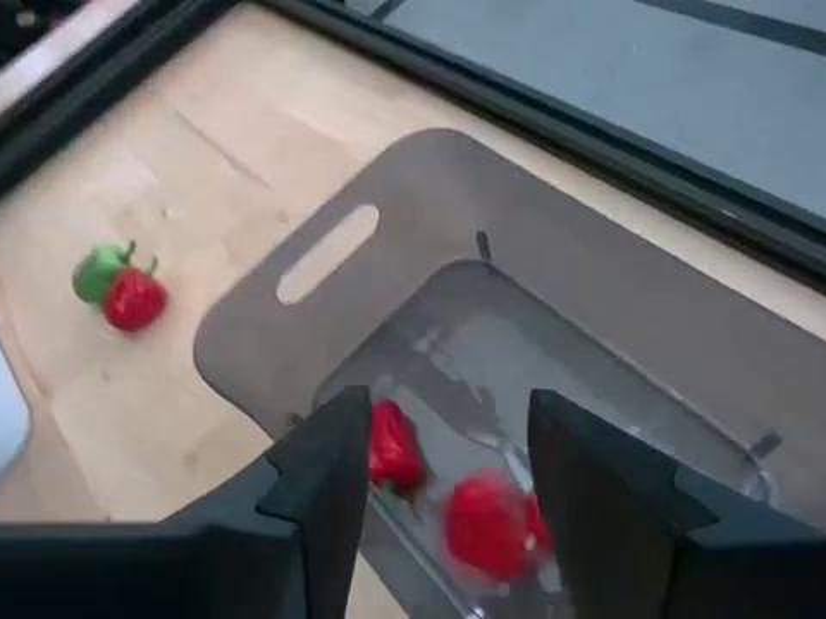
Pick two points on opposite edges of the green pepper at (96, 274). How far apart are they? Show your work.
True size ≈ 3.9 cm
Endpoints: (81, 297), (117, 245)
Size in the image = √((117 − 81)² + (297 − 245)²) = 63 px
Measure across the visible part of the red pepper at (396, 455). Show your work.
True size ≈ 3.7 cm
Endpoints: (396, 403), (396, 490)
Size in the image = 490 − 403 = 87 px
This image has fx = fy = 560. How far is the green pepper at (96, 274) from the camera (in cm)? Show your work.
Depth = focal length × true size ÷ size in the image = 560 × 3.9 ÷ 63 = 34.7 cm
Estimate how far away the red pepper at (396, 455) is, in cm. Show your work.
Depth = focal length × true size ÷ size in the image = 560 × 3.7 ÷ 87 = 23.8 cm
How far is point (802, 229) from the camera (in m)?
0.23
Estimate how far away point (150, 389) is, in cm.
30.8
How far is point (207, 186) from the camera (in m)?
0.37
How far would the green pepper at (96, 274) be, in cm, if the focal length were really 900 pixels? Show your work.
Depth = focal length × true size ÷ size in the image = 900 × 3.9 ÷ 63 = 55.7 cm
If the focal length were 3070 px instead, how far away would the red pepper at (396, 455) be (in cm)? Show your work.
Depth = focal length × true size ÷ size in the image = 3070 × 3.7 ÷ 87 = 130.6 cm
